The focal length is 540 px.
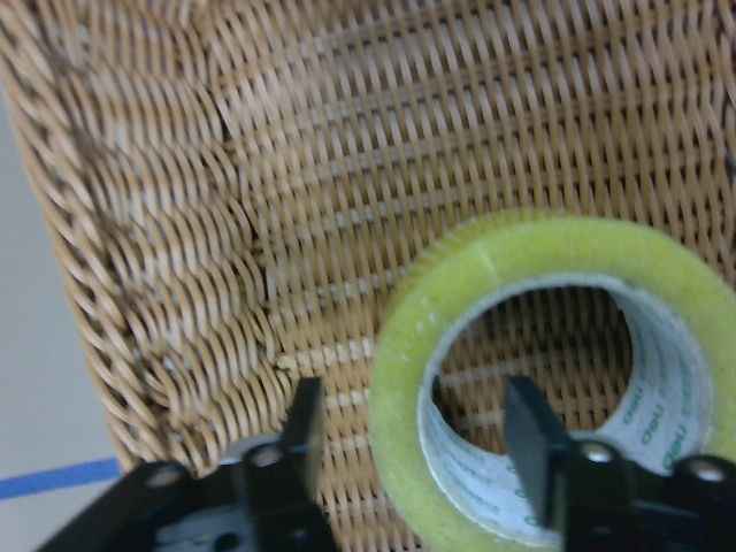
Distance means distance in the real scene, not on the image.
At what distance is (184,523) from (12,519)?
201 mm

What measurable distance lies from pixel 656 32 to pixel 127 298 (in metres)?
0.20

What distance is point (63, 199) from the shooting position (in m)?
0.15

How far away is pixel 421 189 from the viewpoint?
203mm

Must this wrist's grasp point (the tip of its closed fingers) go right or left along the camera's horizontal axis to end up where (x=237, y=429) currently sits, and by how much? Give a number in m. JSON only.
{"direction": "left", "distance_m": 0.062}

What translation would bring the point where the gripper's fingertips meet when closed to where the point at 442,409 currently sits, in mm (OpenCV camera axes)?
(14, 15, 54)

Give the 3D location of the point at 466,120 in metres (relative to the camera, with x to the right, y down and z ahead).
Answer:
(0.032, -0.056, 0.196)

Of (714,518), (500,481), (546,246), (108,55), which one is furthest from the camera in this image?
(500,481)

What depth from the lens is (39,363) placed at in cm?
22.5

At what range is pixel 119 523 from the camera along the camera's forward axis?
9.0cm

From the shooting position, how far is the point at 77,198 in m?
0.15

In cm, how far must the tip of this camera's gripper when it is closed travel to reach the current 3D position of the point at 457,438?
5.5

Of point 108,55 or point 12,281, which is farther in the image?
point 12,281

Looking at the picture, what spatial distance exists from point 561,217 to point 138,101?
13.8 cm

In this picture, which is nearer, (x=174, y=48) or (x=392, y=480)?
(x=392, y=480)

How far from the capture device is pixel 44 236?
0.21 metres

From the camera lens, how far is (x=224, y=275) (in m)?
0.20

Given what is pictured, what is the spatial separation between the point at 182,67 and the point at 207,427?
5.06 inches

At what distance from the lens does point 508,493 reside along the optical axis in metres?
0.18

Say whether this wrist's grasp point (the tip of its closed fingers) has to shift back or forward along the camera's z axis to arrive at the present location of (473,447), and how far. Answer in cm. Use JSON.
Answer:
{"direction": "forward", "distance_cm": 4.8}

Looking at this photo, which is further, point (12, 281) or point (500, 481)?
point (12, 281)

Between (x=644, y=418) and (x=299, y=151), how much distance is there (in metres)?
0.15

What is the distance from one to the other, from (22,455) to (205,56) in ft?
0.61

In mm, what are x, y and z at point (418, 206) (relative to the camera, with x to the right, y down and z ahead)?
(15, -25, 202)

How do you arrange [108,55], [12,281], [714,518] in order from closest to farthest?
[714,518], [108,55], [12,281]

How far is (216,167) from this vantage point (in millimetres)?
197

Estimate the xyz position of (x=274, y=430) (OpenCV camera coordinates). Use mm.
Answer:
(-23, 36, 122)
